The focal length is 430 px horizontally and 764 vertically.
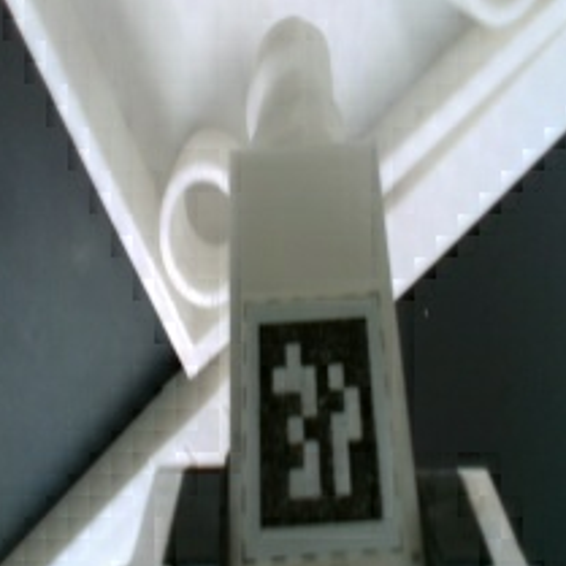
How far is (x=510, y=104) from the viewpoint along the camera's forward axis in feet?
0.49

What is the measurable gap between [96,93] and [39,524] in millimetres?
138

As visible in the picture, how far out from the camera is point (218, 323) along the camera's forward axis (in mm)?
166

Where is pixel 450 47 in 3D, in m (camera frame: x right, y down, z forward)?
(0.065, -0.051, 0.164)

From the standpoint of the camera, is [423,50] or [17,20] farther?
[423,50]

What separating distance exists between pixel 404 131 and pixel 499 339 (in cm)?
9.6

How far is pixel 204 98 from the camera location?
16.8 centimetres

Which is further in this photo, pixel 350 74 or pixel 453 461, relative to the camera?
pixel 453 461

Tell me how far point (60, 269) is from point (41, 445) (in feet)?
0.19

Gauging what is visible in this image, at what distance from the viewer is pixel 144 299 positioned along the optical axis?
195 mm

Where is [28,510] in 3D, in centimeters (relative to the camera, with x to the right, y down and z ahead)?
(-13.1, 6.6, 22.3)

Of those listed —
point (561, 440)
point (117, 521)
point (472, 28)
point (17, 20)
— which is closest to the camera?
point (17, 20)

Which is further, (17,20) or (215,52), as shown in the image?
(215,52)

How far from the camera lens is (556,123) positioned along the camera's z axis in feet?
0.50

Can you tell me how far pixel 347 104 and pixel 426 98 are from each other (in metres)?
0.03

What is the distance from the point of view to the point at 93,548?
19.7 centimetres

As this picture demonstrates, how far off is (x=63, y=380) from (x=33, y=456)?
1.24 inches

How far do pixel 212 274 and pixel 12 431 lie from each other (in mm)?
121

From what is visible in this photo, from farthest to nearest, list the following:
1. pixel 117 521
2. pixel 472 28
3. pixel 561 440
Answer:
pixel 561 440, pixel 117 521, pixel 472 28

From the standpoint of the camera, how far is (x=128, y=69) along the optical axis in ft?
0.54

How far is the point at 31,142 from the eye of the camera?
0.17m

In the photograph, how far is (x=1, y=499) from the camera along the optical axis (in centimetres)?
22.0

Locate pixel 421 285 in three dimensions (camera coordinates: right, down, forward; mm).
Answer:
(64, 1, 199)
